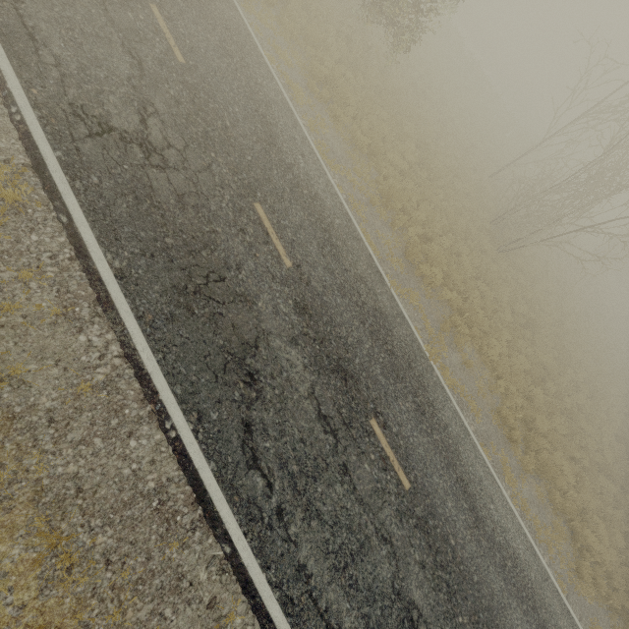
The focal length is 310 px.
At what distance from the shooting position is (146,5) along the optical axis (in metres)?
7.87

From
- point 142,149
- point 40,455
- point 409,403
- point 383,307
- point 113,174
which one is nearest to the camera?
point 40,455

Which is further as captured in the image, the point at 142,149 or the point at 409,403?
the point at 409,403

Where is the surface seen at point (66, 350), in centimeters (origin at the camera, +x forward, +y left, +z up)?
(463, 366, -53)

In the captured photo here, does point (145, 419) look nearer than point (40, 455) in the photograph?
No

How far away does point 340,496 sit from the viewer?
6160mm

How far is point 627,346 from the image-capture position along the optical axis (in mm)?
30656

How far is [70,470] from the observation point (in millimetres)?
4195

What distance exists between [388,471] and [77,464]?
19.2 feet

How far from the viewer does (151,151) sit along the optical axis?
21.2 ft

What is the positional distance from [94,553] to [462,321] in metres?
11.7

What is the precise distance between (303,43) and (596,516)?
22.5m

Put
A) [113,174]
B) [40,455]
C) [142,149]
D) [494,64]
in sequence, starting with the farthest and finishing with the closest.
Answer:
[494,64] → [142,149] → [113,174] → [40,455]

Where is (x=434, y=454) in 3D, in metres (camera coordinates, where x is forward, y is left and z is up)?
(8.24, -3.16, -3.67)

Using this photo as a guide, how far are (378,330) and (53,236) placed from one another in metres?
7.23

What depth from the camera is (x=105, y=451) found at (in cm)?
448

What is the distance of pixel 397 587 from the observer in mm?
6176

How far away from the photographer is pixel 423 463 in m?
7.85

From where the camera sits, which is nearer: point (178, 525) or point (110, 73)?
point (178, 525)

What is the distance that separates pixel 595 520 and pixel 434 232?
13.4 m

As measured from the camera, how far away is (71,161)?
5.49 metres

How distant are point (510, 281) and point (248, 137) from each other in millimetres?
15233
